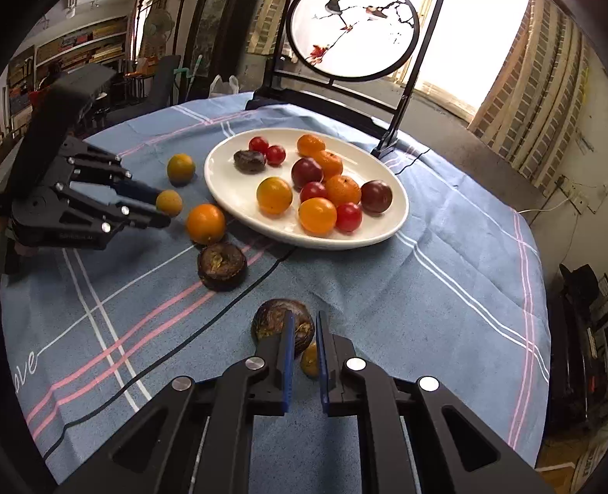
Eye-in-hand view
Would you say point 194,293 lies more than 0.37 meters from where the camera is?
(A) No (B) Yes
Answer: (A)
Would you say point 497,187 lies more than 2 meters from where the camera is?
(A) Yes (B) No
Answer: (B)
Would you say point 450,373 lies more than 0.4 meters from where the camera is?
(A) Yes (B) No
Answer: (B)
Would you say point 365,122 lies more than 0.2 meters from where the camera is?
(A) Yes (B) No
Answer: (A)
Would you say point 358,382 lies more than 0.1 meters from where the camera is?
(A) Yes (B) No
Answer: (B)
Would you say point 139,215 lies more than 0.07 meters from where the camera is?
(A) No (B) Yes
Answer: (B)
